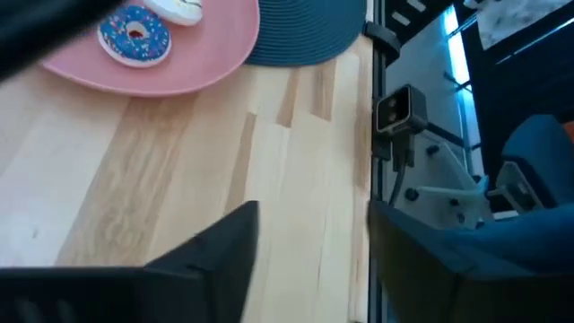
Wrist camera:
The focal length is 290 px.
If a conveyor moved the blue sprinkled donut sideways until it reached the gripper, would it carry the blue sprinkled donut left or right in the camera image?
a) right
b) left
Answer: a
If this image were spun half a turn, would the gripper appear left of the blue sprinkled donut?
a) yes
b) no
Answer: a
